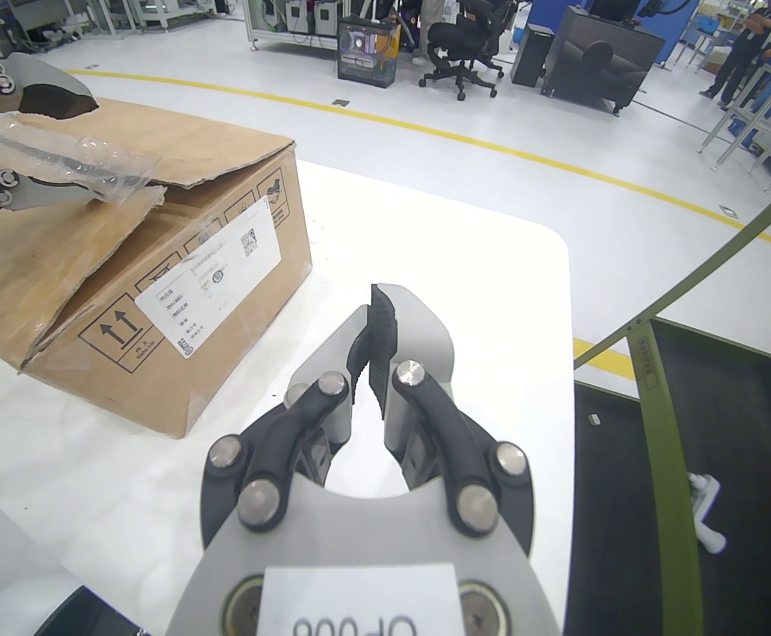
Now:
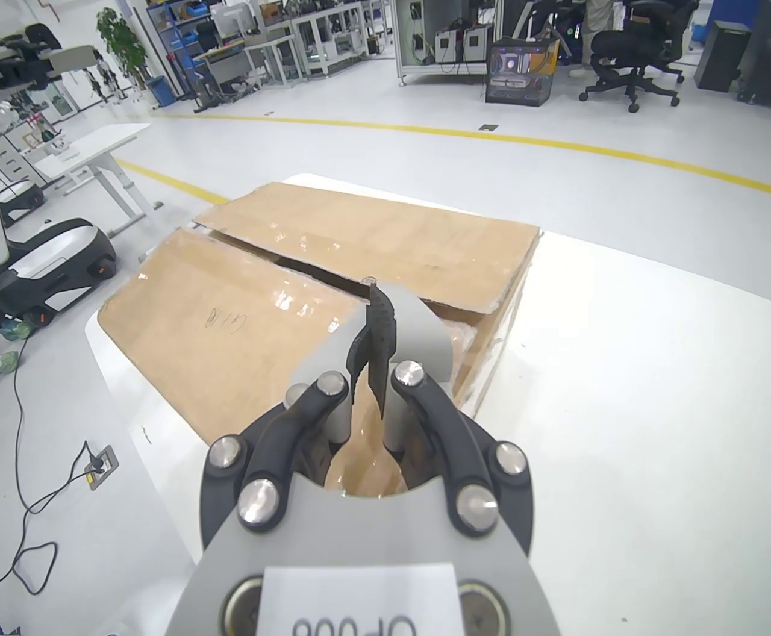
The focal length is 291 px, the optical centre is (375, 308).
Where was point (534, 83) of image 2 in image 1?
[381, 65]
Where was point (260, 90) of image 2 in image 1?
[81, 39]
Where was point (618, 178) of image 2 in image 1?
[449, 156]
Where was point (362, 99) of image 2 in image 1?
[205, 59]
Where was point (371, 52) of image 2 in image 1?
[219, 10]
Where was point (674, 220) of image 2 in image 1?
[488, 190]
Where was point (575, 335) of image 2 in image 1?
[369, 249]
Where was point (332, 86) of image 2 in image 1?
[173, 42]
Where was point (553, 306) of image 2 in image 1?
[354, 229]
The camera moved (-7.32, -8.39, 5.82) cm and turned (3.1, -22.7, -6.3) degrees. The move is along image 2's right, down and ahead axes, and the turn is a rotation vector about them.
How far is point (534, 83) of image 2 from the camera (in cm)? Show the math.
Same point in image 1: (381, 65)
Lens distortion: too large to triangulate
Depth by eye ≈ 208.6 cm
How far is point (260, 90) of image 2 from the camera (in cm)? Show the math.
Same point in image 1: (81, 39)
Lens distortion: too large to triangulate
Depth by eye ≈ 436.2 cm
